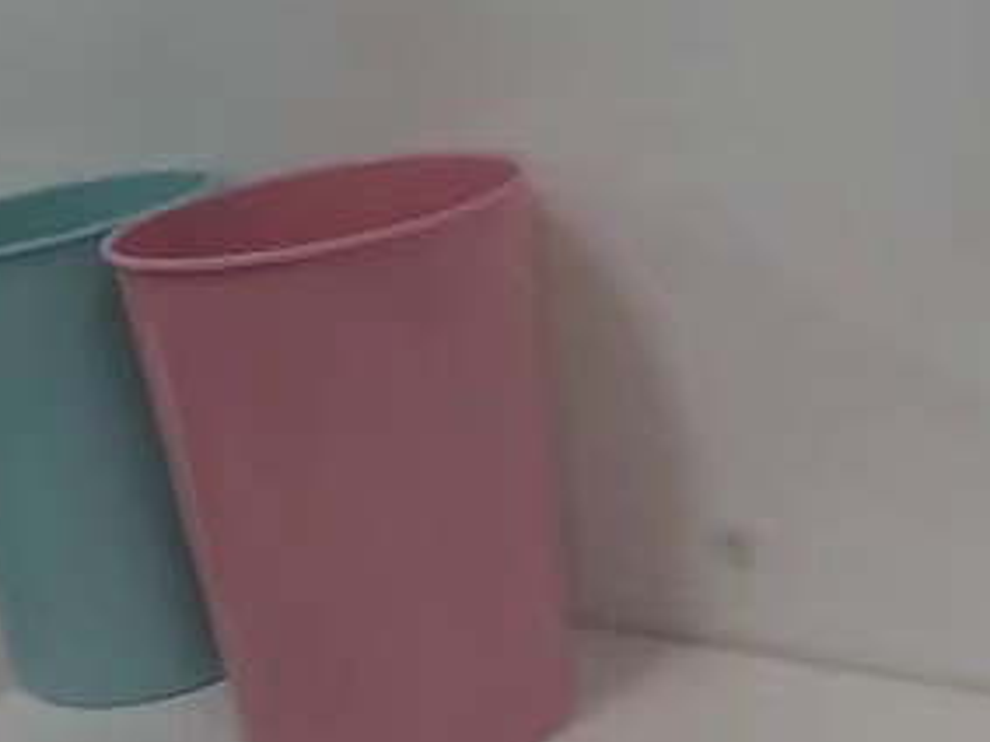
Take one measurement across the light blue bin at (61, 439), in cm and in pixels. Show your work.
Real size: about 25.5 cm
Edges: (41, 189), (52, 700)
Size in the image = sqrt((52 - 41)^2 + (700 - 189)^2) = 511 px
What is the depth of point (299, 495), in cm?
49.3
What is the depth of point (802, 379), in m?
0.536
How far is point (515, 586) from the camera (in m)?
0.534
